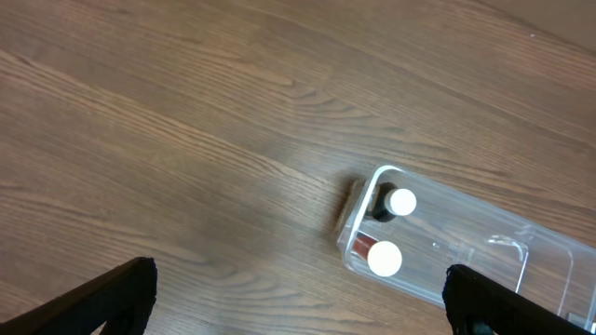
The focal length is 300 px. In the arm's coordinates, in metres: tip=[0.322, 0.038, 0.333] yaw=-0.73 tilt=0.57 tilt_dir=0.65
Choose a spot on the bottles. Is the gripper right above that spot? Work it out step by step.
Bottles: pixel (400, 202)
Where the gripper would land: (268, 215)
Gap right in the image ≈ 0.141 m
Gap up in the image ≈ 0.021 m
Image right, in the arm's axes = (cos(yaw), sin(yaw)) = (cos(-0.73), sin(-0.73)) = (0.745, -0.667)
Image up, in the arm's axes = (-sin(yaw), cos(yaw)) = (0.667, 0.745)
Move = gap right * image right + gap up * image up = 0.141 * (0.745, -0.667) + 0.021 * (0.667, 0.745) = (0.119, -0.078) m
New position = tip + move = (0.322, 0.038) + (0.119, -0.078) = (0.441, -0.040) m
Length of the move = sqrt(0.119^2 + (-0.078)^2) = 0.142 m
Lined up (within 0.02 m)? 0.142 >= 0.02, so no
